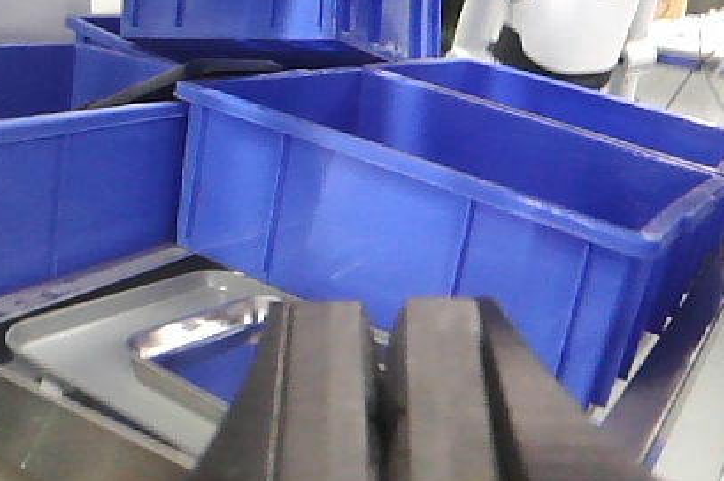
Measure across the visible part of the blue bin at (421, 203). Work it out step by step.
Actual size ~ 45.6 cm
Edges: (190, 118), (651, 289)
Size in pixels = sqrt((651 - 190)**2 + (289 - 118)**2) = 492 px
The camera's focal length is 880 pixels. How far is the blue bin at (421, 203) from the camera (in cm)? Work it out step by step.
Depth = focal length * actual size / size in pixels = 880 * 45.6 / 492 = 81.6 cm
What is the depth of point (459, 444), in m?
0.092
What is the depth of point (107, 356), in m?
0.697
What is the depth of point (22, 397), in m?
0.602
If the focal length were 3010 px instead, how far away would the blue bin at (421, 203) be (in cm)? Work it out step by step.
Depth = focal length * actual size / size in pixels = 3010 * 45.6 / 492 = 279.0 cm
